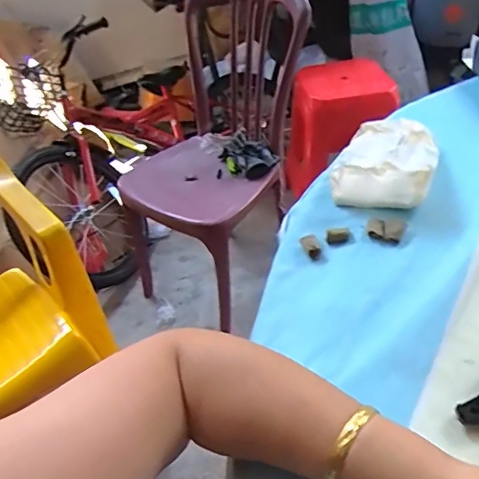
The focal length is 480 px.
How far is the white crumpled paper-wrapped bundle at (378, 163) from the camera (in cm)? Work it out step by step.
Edges: (330, 165), (437, 165)
Physical span ≈ 12.0 cm
Apparent span = 437 - 330 = 107 px
Depth = focal length · physical span / apparent span = 480 · 12.0 / 107 = 53.8 cm
